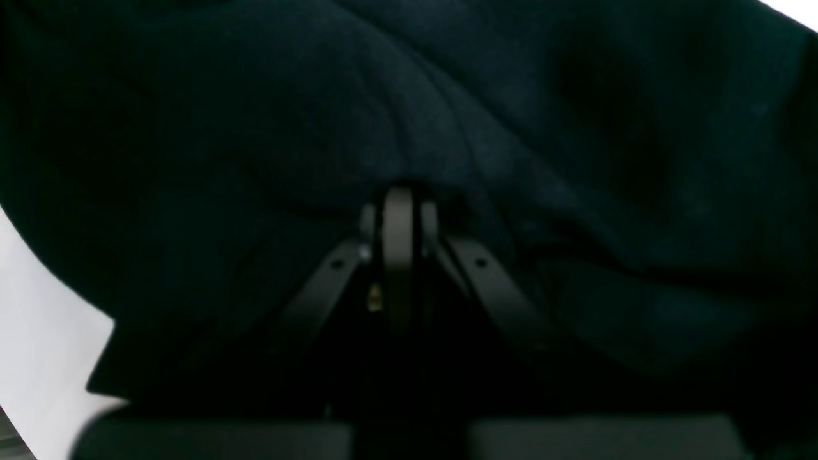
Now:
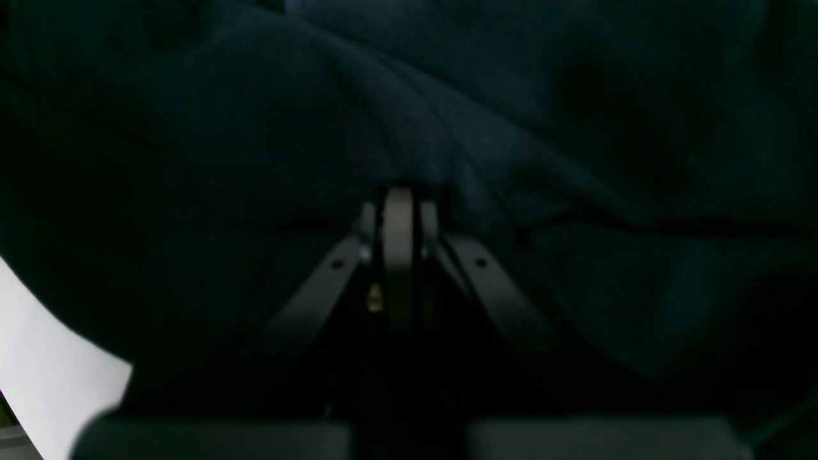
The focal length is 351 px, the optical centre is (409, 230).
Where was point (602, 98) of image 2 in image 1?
[534, 62]
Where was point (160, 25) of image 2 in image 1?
out of view
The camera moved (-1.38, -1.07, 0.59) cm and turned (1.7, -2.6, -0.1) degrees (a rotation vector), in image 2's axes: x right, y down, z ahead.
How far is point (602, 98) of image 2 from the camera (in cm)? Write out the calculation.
In image 1: (534, 62)
Lens distortion: small
Without the rotation = (534, 62) rotated by (-1.7, 2.6, 0.1) degrees = (551, 72)
Shift in x = 551 - 602 = -51 px
Pixels from centre = 551 - 409 = 142 px
Depth = (focal length * move right - pixels from centre * move ahead) / shift = (351 * (-1.38) - 142 * 0.59) / (-51) = (-484.38 - 83.78) / (-51) = -568.16 / (-51) = 11.1 cm
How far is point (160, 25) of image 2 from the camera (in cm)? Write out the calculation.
In image 1: out of view, so can't triangulate
Depth ≈ 12.3 cm
